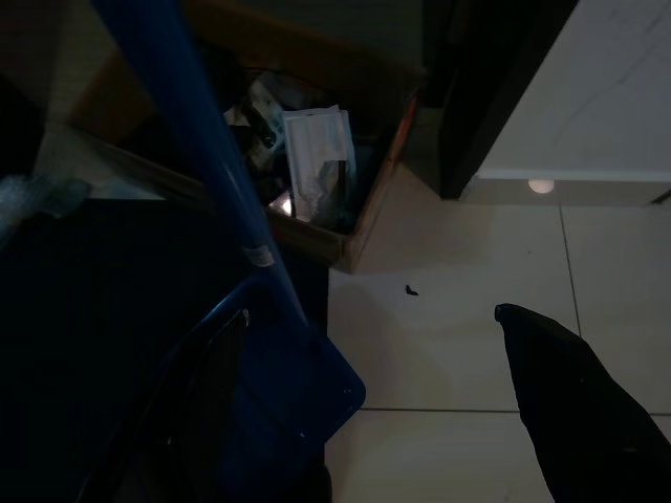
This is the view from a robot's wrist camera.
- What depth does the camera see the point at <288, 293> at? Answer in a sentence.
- In this image, the depth of the point at <288, 293> is roughly 13.5 inches.
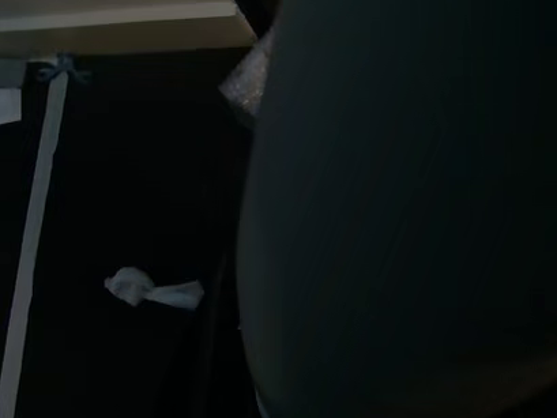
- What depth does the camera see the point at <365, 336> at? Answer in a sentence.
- In this image, the depth of the point at <365, 336> is roughly 2.3 inches.
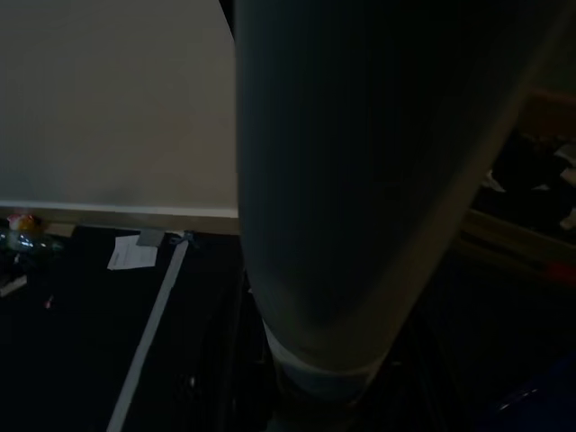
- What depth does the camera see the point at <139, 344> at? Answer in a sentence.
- In this image, the depth of the point at <139, 344> is roughly 31.4 inches.
